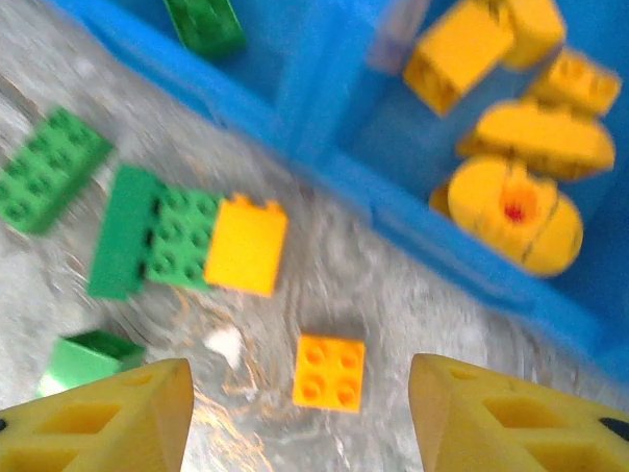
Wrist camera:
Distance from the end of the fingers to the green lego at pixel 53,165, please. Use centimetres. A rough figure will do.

Distance is 18 cm.

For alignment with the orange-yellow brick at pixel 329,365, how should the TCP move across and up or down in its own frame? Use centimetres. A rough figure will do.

It's 1 cm right and 7 cm down.

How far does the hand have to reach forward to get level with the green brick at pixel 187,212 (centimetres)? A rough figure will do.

About 12 cm.

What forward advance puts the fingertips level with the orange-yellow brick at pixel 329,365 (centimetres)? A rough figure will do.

About 7 cm, forward only.

